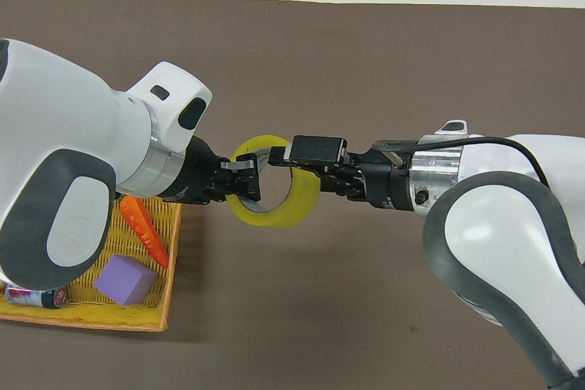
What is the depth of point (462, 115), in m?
0.873
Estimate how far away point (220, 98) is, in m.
0.876
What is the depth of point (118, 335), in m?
0.822
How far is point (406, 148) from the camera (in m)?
0.485
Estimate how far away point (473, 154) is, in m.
0.442
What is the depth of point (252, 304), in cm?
84.0
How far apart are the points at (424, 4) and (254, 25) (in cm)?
31.6
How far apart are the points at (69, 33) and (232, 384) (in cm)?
70.1
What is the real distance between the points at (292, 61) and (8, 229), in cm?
64.6
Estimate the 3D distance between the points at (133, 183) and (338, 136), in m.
0.495
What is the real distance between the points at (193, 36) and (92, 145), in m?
0.592
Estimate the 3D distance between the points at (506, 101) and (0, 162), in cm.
79.9
